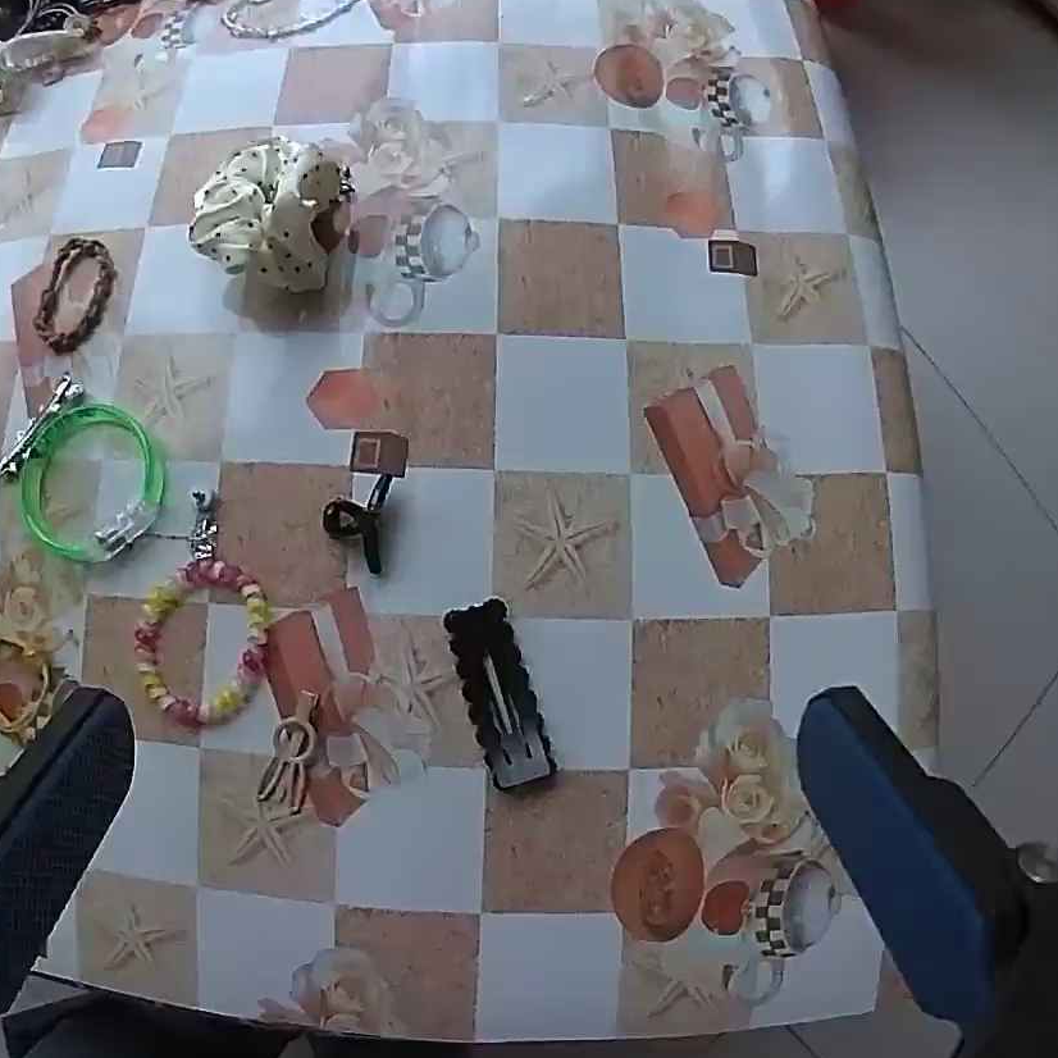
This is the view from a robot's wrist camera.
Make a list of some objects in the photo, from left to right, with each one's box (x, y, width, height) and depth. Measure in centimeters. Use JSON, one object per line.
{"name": "green bracelet", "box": [19, 402, 146, 160], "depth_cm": 35.1}
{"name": "colorful beaded bracelet", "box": [134, 556, 139, 172], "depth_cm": 34.4}
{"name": "white fabric scrunchie", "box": [188, 137, 158, 156], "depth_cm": 35.6}
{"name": "small black claw clip", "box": [321, 474, 74, 101], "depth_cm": 35.4}
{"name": "black hair clip", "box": [443, 598, 115, 192], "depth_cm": 32.7}

